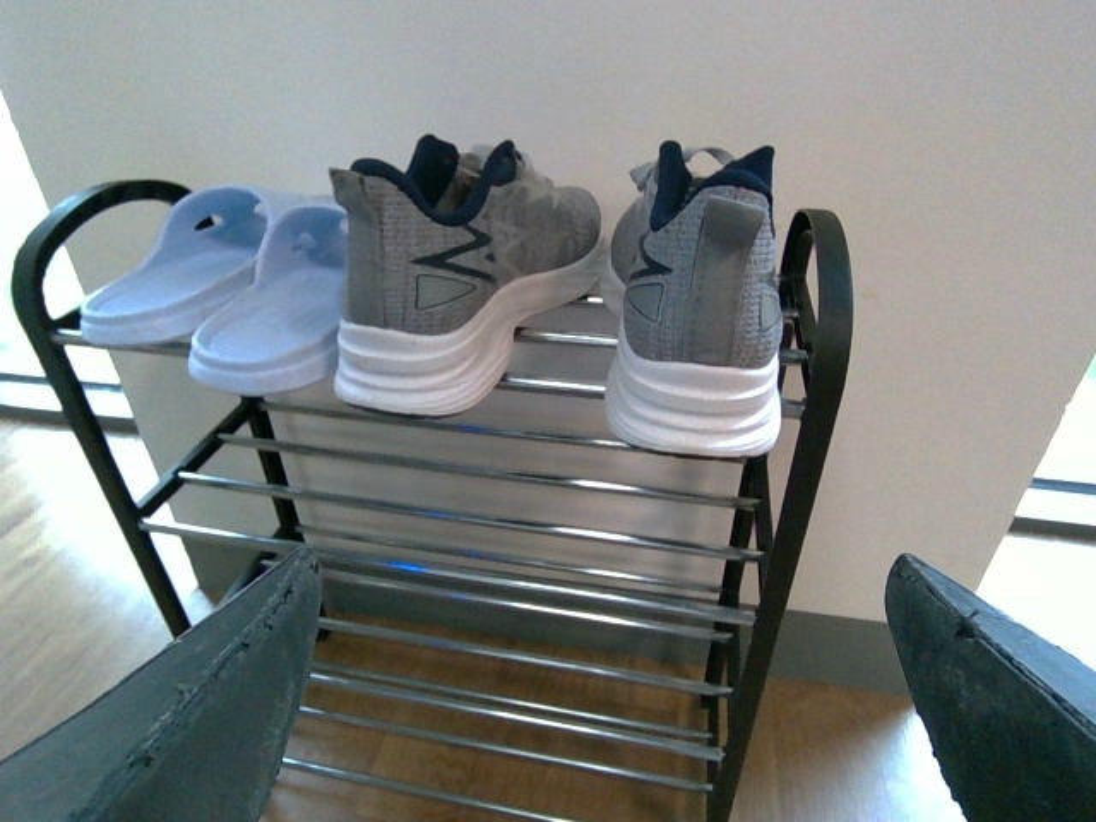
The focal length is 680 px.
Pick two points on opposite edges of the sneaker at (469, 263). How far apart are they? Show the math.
Physical span ≈ 14.5 cm
Opposite edges: (468, 152), (472, 404)
Span in pixels = √((472 − 468)² + (404 − 152)²) = 252 px
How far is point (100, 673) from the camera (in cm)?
83.7
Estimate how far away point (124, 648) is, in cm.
86.8
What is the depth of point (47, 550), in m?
1.020
